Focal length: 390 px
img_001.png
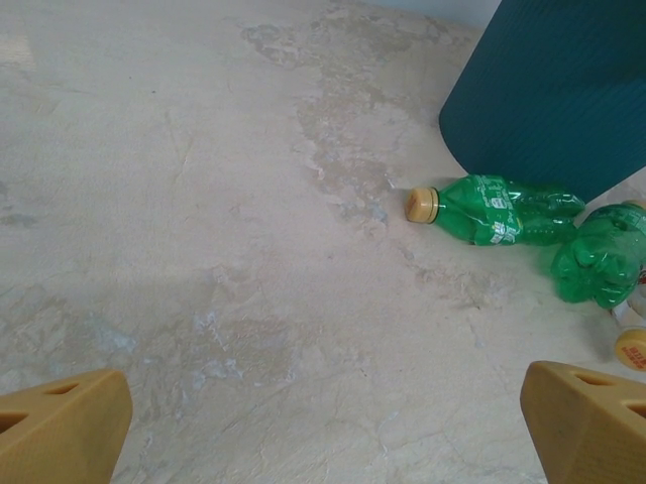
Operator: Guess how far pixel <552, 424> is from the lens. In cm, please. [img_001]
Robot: 8
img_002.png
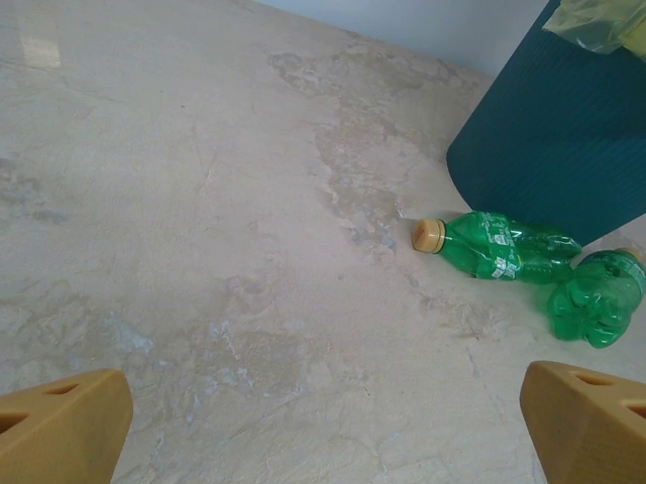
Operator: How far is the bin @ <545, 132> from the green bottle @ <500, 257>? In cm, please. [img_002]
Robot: 12
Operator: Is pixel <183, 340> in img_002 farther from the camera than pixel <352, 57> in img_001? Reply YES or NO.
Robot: NO
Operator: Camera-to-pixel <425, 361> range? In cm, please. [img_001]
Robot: 28
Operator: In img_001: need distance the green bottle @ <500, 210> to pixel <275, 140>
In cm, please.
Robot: 21
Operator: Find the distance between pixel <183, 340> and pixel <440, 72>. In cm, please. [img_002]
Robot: 59
